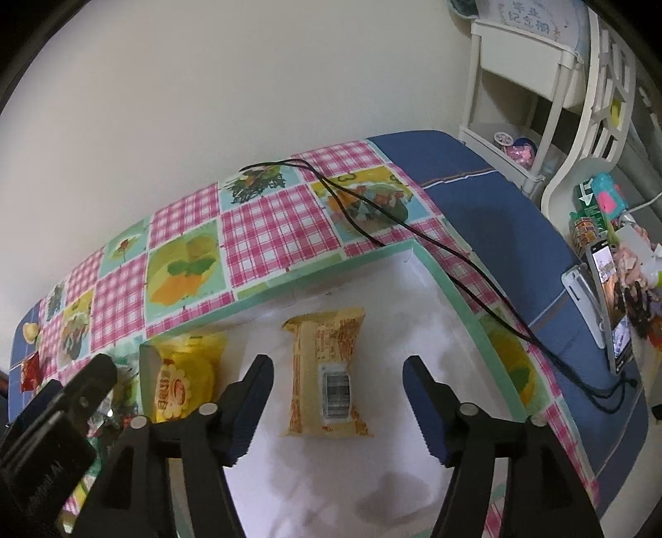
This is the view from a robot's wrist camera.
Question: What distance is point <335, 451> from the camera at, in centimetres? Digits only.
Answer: 16.8

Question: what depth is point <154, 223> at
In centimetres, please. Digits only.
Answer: 31.8

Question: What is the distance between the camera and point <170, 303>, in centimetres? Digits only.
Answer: 24.5

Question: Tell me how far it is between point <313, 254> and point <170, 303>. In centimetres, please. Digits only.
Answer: 17.4

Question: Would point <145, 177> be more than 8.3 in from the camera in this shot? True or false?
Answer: true

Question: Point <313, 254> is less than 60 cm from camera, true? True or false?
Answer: true

